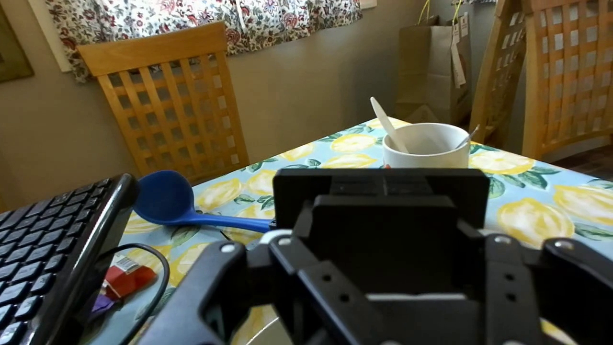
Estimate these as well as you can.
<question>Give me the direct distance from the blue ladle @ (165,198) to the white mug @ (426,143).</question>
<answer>13.8 inches</answer>
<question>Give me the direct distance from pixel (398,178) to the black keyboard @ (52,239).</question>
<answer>9.9 inches</answer>
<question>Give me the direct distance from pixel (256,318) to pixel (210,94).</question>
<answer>38.6 inches</answer>
